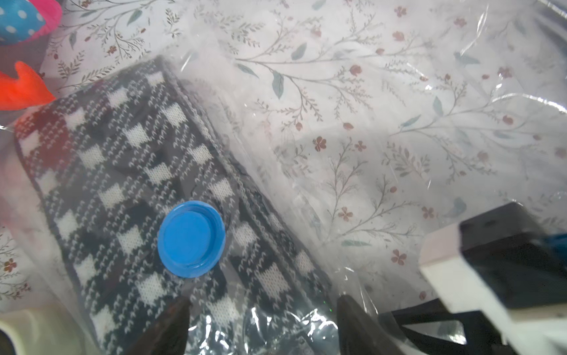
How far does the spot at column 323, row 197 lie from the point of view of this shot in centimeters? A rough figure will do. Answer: 24cm
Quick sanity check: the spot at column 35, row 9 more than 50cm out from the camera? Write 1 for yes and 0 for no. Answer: 0
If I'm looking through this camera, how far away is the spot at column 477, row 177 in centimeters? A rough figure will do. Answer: 24cm
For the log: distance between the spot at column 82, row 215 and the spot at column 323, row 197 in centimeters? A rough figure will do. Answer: 22cm
